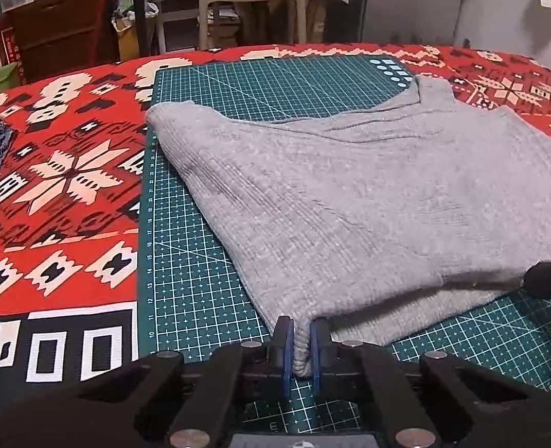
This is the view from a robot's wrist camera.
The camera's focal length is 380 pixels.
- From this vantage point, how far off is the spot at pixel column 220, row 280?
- 20cm
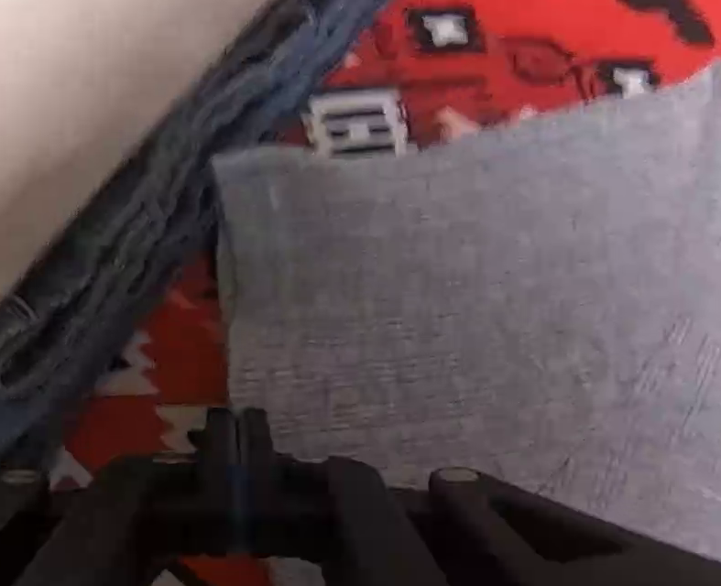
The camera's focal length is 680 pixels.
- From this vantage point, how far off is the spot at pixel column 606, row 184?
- 20cm
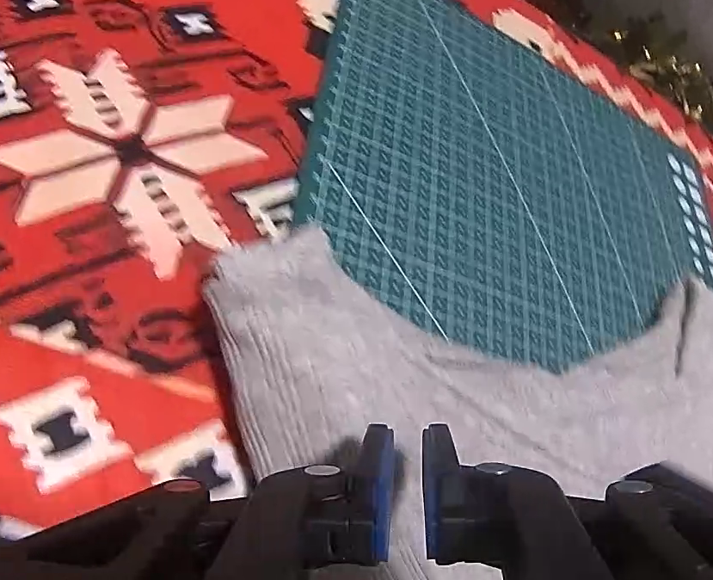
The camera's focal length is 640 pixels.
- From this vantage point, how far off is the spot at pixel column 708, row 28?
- 147cm
